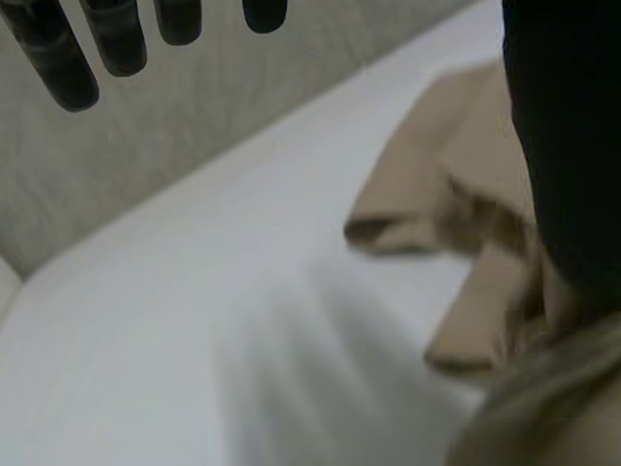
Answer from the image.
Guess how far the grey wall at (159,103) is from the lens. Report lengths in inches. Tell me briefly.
From where the picture was taken, the grey wall at (159,103) is about 27.2 inches away.

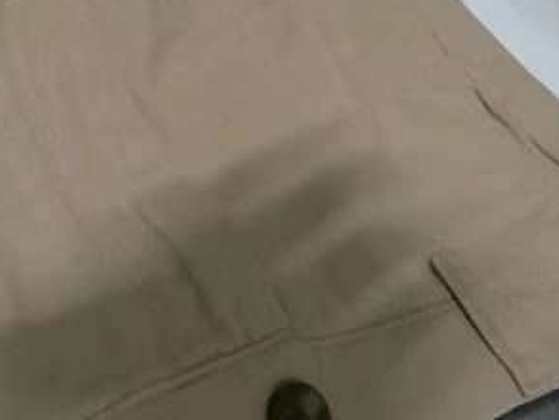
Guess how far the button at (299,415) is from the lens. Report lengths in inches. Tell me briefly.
From where the picture was taken, the button at (299,415) is about 7.4 inches away.

